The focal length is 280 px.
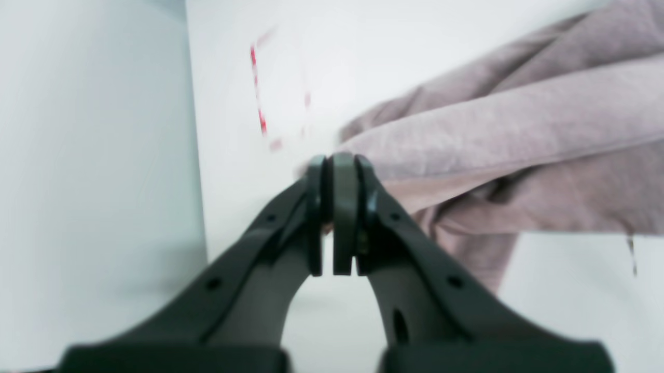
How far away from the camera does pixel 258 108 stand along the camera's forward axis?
37.9cm

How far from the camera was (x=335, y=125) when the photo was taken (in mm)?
308

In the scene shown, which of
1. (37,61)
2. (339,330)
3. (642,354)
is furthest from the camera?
(37,61)

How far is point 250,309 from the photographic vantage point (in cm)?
6.5

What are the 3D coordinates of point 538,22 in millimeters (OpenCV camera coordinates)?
(160, -134, 221)

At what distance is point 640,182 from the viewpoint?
17.3 centimetres

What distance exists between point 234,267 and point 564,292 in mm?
231

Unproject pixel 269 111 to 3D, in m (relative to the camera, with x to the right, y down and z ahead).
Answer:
(-0.088, -0.101, 0.365)

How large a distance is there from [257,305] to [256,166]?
318mm

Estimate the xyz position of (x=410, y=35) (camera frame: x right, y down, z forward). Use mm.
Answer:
(72, -152, 276)

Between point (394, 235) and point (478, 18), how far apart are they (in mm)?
258

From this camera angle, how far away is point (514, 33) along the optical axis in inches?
9.03

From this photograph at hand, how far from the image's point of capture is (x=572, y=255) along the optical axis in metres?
0.196

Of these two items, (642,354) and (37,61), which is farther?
(37,61)

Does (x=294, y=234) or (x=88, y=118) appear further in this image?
(x=88, y=118)

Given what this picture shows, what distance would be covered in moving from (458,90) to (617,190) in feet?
0.438

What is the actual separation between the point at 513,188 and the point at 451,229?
56mm

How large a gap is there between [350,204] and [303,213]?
0.015 m

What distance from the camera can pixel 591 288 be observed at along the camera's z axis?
0.188 m

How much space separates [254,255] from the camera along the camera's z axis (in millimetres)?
69

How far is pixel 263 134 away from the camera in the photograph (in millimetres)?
367

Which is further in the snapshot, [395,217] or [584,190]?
[584,190]

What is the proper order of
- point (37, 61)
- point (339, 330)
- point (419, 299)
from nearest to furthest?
point (419, 299) → point (339, 330) → point (37, 61)
